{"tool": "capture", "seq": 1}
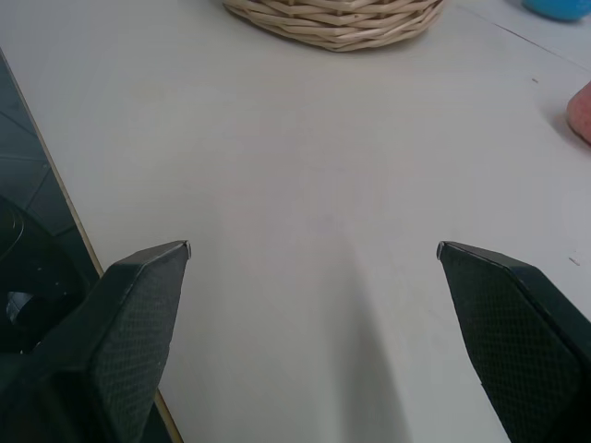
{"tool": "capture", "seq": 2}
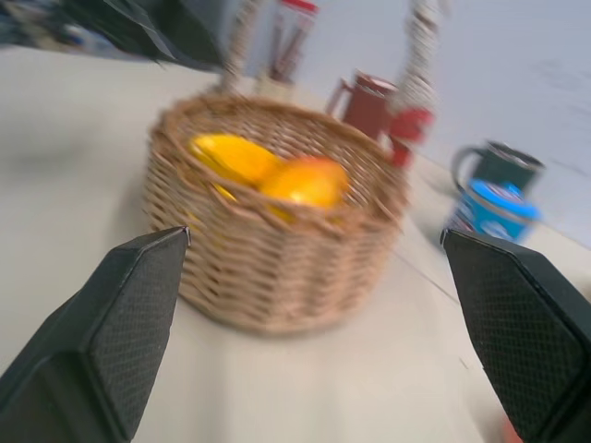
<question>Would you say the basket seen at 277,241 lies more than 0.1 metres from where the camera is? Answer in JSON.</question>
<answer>{"answer": true}</answer>
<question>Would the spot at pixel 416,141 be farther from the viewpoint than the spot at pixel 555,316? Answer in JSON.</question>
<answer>{"answer": true}</answer>
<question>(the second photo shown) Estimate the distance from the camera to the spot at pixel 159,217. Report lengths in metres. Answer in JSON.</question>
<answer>{"answer_m": 0.222}</answer>
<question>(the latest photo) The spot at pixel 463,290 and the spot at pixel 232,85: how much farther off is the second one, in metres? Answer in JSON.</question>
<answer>{"answer_m": 0.212}</answer>
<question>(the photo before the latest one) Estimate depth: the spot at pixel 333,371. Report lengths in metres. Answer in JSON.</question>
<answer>{"answer_m": 0.129}</answer>
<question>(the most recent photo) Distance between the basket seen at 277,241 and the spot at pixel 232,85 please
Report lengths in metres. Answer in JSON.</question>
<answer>{"answer_m": 0.168}</answer>
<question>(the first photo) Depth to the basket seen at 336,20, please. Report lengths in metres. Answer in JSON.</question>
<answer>{"answer_m": 0.234}</answer>
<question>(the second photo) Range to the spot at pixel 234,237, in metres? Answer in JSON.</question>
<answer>{"answer_m": 0.194}</answer>
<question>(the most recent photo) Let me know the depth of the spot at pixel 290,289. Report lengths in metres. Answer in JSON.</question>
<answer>{"answer_m": 0.211}</answer>
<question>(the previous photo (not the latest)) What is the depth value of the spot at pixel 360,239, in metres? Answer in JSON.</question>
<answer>{"answer_m": 0.169}</answer>
